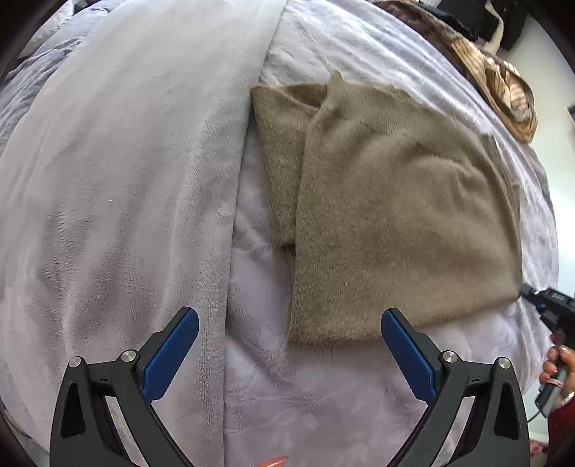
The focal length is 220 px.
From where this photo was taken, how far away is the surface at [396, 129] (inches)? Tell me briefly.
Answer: The z-distance from the camera to the surface at [396, 129] is 8.1 in.
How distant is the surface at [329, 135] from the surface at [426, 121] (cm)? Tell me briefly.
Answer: The distance from the surface at [426, 121] to the surface at [329, 135] is 15.3 cm.
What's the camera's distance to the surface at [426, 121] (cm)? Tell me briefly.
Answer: Looking through the camera, the surface at [426, 121] is about 21.2 cm away.
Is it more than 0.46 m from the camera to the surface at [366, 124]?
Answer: No
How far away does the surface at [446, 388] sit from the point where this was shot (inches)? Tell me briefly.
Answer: The surface at [446, 388] sits 1.8 in from the camera.
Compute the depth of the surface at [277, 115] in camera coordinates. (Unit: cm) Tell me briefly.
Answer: The surface at [277, 115] is at a depth of 18.3 cm.
